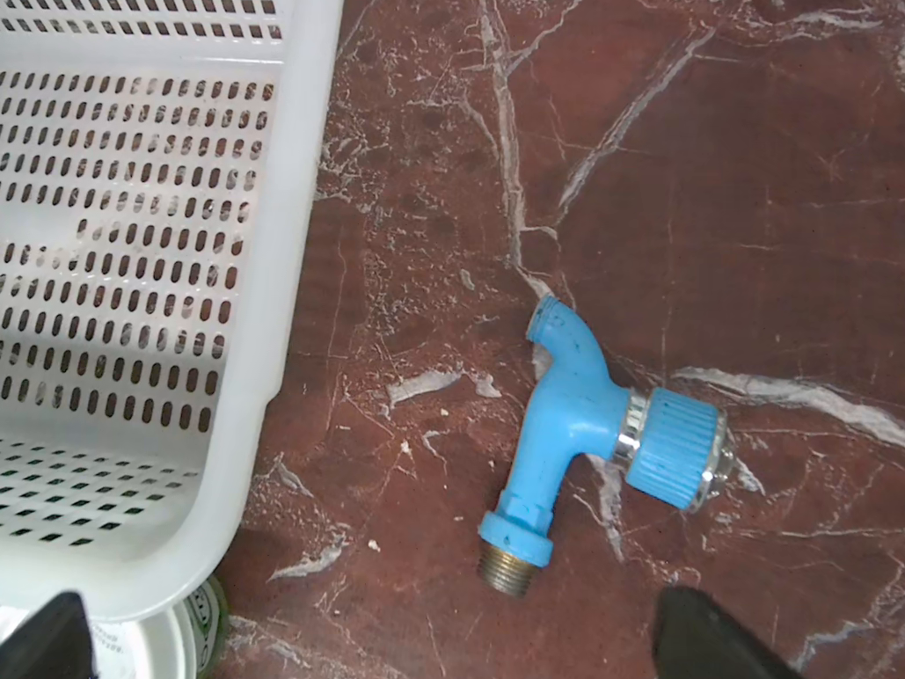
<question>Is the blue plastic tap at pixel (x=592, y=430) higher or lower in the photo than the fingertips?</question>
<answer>higher</answer>
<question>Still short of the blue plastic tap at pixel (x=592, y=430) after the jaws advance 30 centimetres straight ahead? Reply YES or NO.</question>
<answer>NO</answer>
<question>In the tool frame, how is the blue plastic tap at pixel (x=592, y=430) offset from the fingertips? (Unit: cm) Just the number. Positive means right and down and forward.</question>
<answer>(8.4, 6.2, 11.8)</answer>
